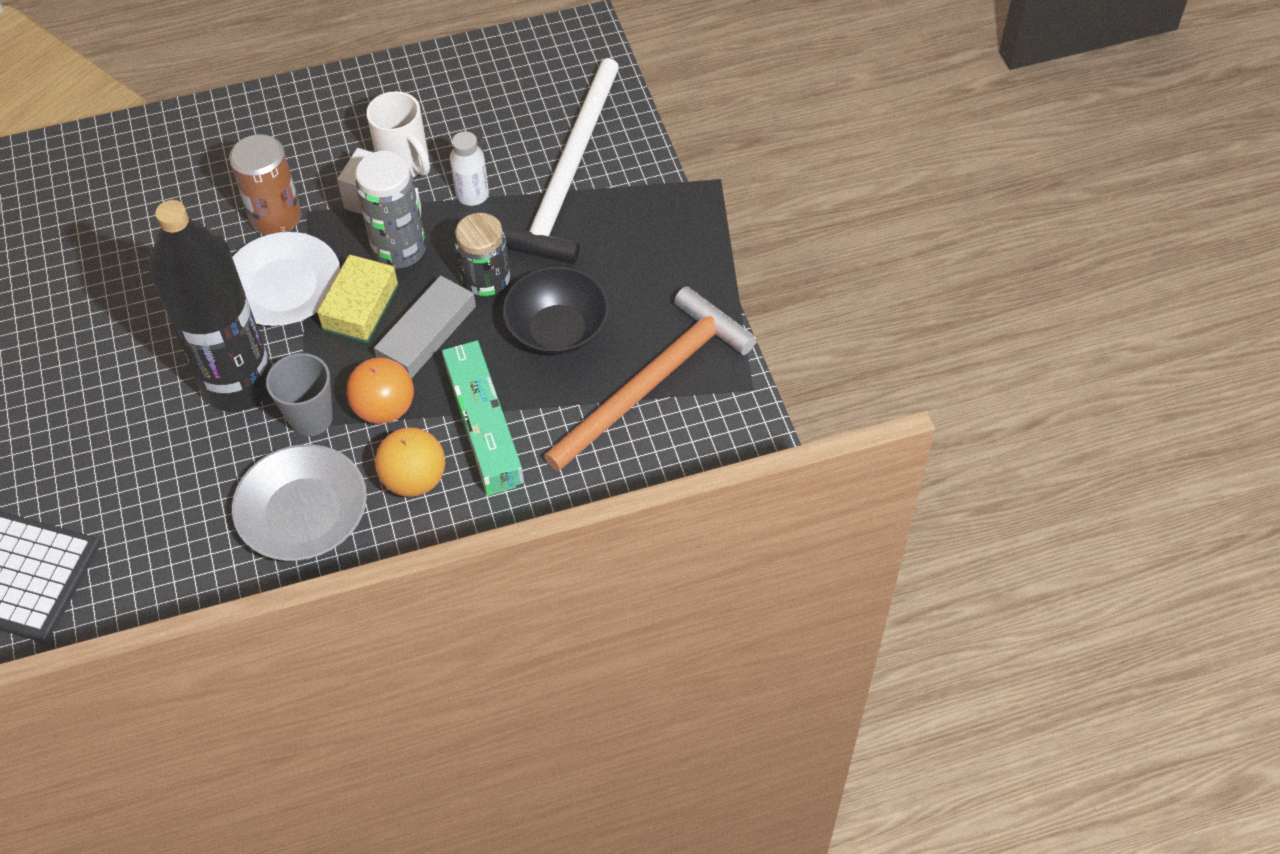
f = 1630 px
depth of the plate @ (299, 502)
1.85 m
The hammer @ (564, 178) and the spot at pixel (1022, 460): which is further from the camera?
the spot at pixel (1022, 460)
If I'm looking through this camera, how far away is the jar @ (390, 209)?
1.94 m
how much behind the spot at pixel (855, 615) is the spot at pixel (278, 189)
0.27 m
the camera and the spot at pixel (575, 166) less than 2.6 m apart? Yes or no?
yes
